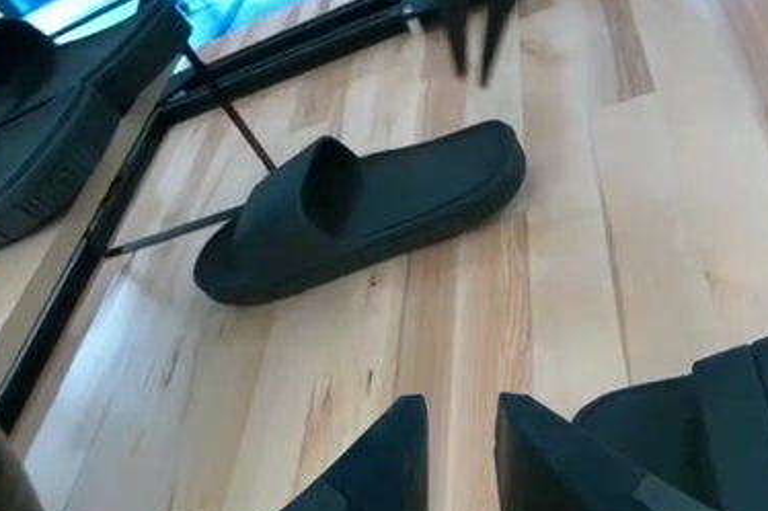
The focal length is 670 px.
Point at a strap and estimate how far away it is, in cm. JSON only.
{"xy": [298, 206], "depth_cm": 42.4}
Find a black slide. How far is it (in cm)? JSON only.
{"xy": [343, 210], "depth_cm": 45.0}
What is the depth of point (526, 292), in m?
0.367
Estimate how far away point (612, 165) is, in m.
0.402
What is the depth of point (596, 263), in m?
0.358
